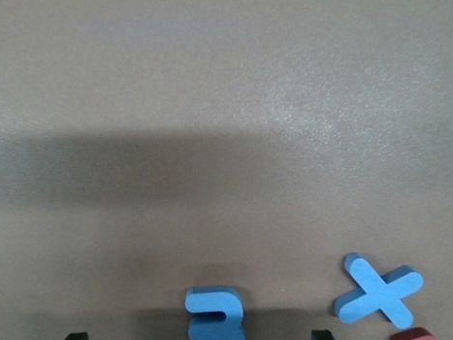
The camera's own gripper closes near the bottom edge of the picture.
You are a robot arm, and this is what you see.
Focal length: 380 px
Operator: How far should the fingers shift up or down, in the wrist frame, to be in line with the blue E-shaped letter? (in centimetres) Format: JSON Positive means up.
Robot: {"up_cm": 0.7}
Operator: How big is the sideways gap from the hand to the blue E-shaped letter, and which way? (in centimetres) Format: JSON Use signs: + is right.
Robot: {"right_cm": 0.7}
